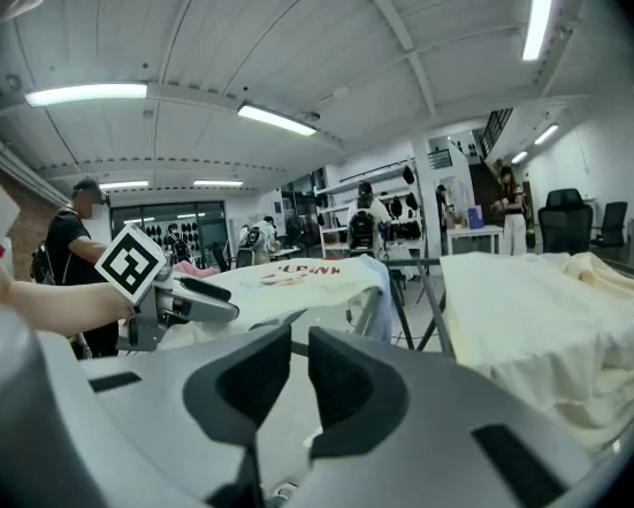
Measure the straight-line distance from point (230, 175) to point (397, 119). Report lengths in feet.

I get 13.0 feet.

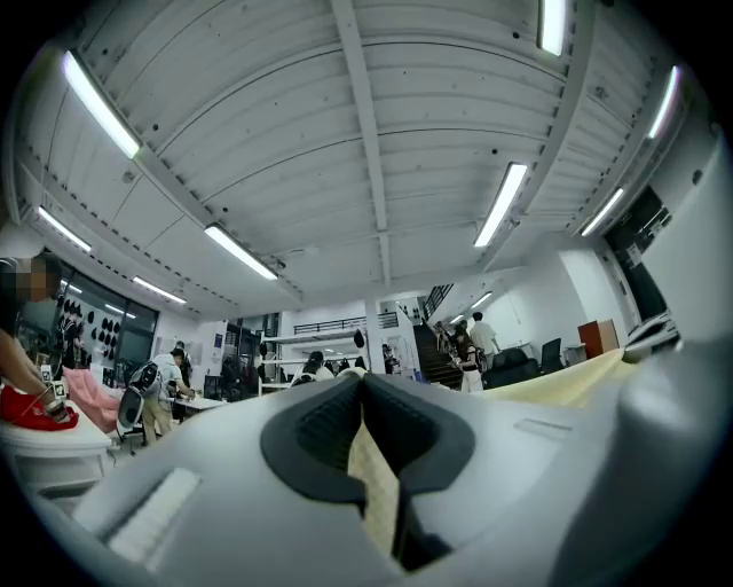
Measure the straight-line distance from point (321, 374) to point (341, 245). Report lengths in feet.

I get 5.7 feet.

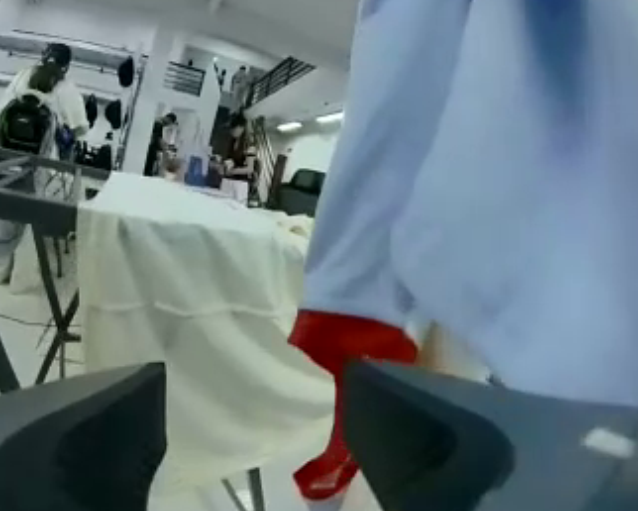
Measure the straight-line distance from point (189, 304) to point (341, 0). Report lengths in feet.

I get 10.8 feet.

